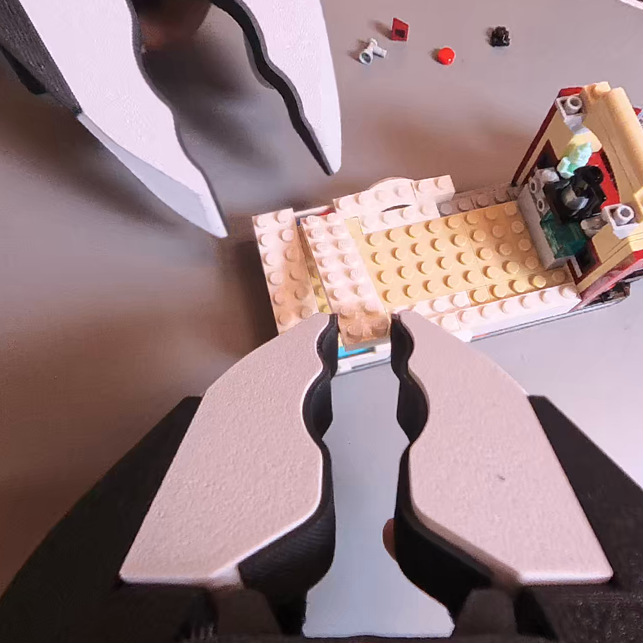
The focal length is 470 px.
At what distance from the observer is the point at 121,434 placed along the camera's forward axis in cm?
18.6

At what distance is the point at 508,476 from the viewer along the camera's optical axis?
2.87 inches

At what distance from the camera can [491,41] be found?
0.774 feet

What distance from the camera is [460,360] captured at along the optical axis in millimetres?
102

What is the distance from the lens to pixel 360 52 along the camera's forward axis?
0.788 ft

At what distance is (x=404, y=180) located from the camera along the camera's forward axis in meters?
0.187

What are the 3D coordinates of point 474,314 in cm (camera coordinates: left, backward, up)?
(-5.8, -16.7, 0.1)

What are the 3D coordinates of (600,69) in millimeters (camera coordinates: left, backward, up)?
(-141, -228, 124)

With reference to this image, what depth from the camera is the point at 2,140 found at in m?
0.234

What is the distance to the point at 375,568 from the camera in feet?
0.536

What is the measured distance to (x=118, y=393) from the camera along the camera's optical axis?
0.629 ft
